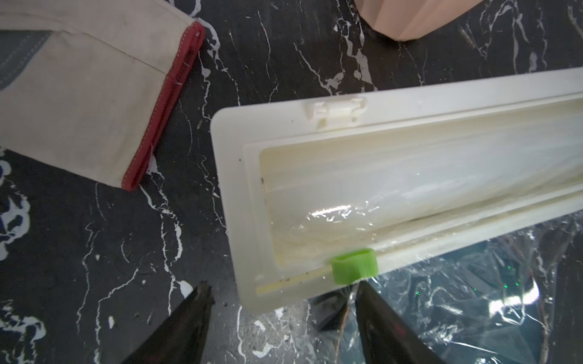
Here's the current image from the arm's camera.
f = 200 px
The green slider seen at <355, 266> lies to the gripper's right.
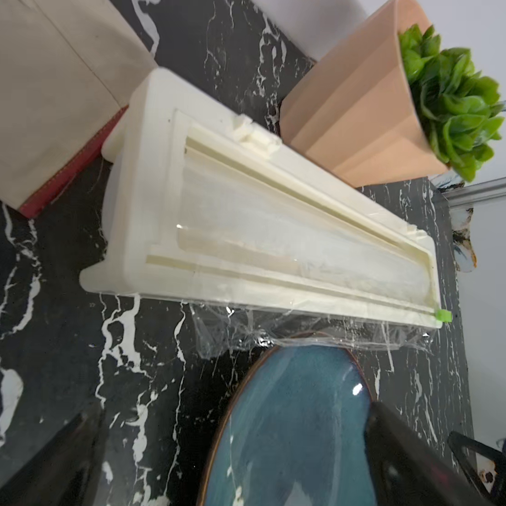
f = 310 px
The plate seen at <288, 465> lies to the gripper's right.
